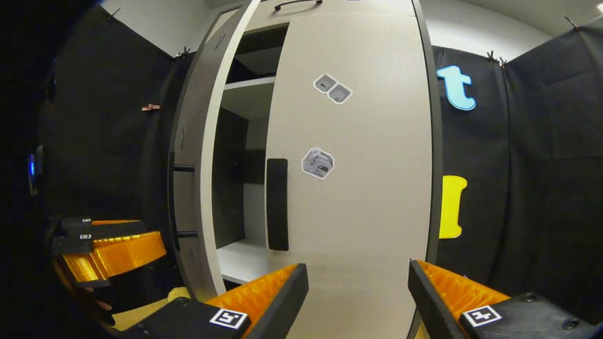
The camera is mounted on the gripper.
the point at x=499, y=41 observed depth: 0.819m.
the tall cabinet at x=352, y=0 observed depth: 0.364m.
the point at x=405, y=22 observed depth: 0.290m.
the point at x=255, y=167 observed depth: 0.710m.
